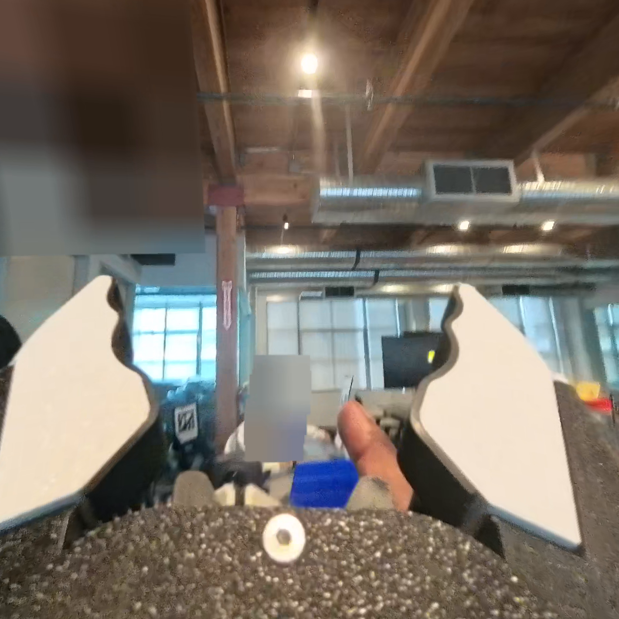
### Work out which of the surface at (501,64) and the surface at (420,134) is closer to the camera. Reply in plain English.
I'd say the surface at (501,64).

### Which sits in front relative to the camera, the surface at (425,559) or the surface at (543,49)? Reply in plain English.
The surface at (425,559), it seems.

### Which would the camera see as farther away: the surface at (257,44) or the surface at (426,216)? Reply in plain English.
That would be the surface at (426,216).

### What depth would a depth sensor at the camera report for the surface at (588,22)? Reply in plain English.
I'd estimate 2.24 m.

